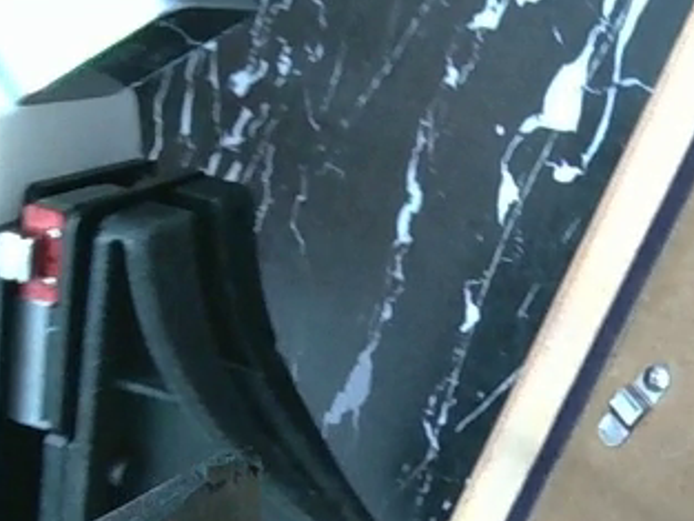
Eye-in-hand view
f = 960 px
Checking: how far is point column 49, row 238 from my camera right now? Maybe 20.7 centimetres.
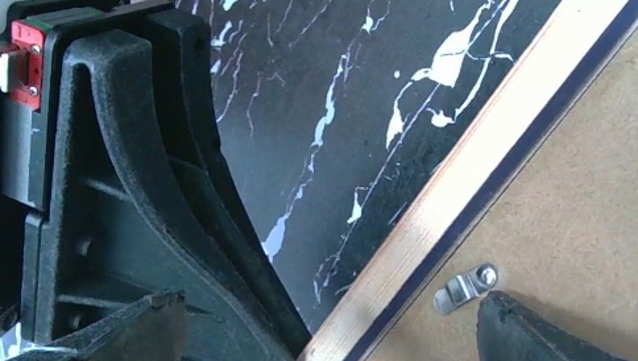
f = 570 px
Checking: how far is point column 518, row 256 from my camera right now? Maybe 14.6 centimetres.
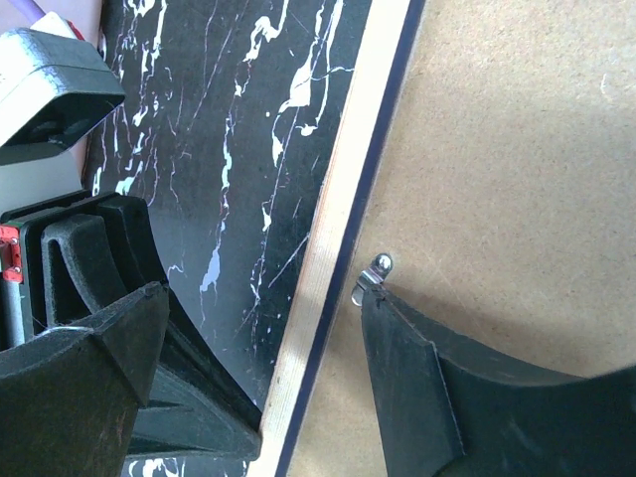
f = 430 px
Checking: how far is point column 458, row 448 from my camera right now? Maybe 7.2 centimetres.
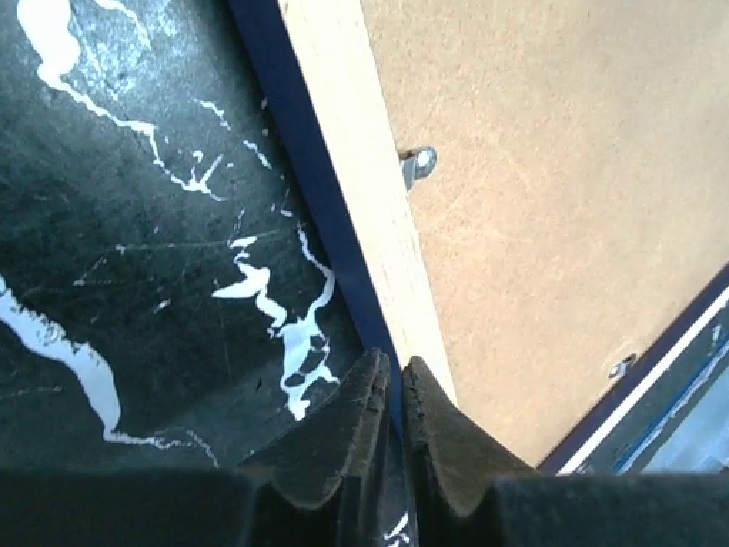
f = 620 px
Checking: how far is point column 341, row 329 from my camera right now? Maybe 16.6 centimetres.
